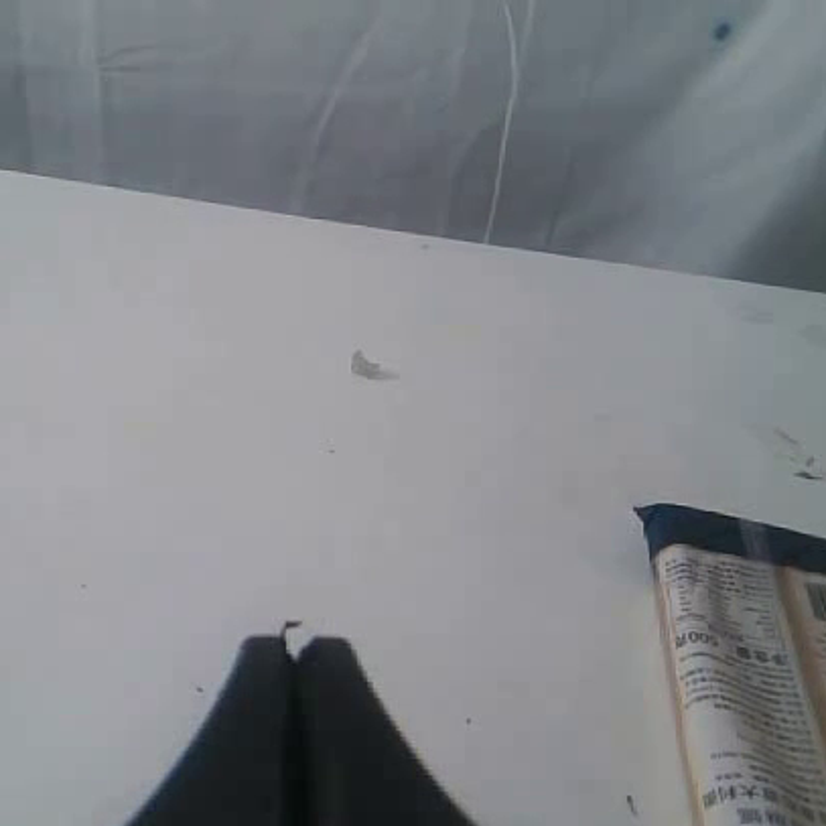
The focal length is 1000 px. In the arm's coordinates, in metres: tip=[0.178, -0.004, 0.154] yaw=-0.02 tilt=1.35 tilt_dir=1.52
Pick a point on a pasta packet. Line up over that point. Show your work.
Pasta packet: pixel (794, 751)
Going straight down, the gripper lands: below the picture
Gap right in the picture ≈ 0.182 m
Gap up in the picture ≈ 0.132 m
Picture right, in the arm's axes = (cos(yaw), sin(yaw)) = (cos(-0.02), sin(-0.02)) = (1.000, -0.020)
Picture up, in the arm's axes = (-sin(yaw), cos(yaw)) = (0.020, 1.000)
Move = gap right × picture right + gap up × picture up = 0.182 × (1.000, -0.020) + 0.132 × (0.020, 1.000) = (0.185, 0.128) m
Target = tip + move = (0.178, -0.004) + (0.185, 0.128) = (0.363, 0.124) m
Length of the move = √(0.185² + 0.128²) = 0.225 m
Lined up before moving (within 0.02 m)? 0.225 ≥ 0.02, so no
